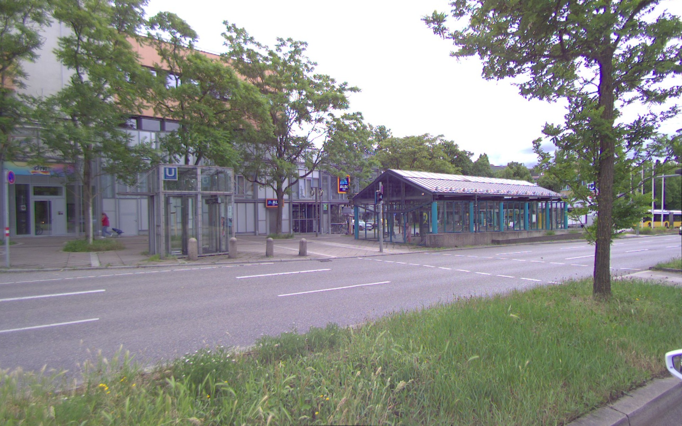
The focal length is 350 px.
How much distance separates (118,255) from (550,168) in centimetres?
1434

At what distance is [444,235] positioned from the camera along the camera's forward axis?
1988 centimetres

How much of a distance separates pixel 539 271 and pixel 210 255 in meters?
11.2

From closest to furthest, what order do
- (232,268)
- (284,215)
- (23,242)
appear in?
1. (232,268)
2. (23,242)
3. (284,215)

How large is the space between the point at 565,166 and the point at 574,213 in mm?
912

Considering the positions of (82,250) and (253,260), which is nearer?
(253,260)

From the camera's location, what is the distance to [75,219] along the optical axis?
2116cm

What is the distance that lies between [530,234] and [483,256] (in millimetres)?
13525

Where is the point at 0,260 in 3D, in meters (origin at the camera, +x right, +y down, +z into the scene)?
(-11.49, 1.43, 11.70)

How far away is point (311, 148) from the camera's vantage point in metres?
29.1

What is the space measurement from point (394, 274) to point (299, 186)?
24917 millimetres

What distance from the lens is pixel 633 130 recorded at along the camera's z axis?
506 centimetres

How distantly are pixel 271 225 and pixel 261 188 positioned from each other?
11.3 feet

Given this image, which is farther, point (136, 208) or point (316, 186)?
point (316, 186)

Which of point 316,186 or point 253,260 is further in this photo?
point 316,186

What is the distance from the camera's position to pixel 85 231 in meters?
19.5

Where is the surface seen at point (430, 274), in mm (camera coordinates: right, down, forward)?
(2289, 1504, 9233)

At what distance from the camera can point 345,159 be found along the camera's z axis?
2658cm

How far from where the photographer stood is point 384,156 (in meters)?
33.3

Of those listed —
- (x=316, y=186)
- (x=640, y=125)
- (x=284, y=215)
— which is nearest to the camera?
(x=640, y=125)

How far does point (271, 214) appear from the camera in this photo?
32027 mm

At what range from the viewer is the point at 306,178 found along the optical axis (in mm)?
33697

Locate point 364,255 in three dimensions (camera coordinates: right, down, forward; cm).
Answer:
(91, 164, 1478)
